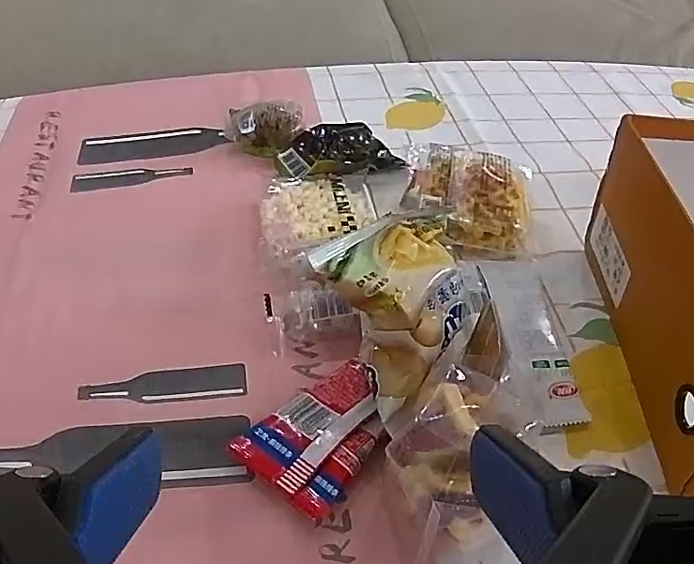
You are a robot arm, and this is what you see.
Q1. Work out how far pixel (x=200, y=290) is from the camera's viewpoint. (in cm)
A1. Looks like 46 cm.

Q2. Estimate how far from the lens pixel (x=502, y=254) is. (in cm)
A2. About 49 cm from the camera.

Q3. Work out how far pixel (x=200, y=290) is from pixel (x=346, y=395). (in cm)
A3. They're about 13 cm apart.

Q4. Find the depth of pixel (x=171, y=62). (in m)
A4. The depth is 0.71 m.

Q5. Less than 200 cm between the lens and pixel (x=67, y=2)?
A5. yes

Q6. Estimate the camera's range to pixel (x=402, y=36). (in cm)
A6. Somewhere near 81 cm.

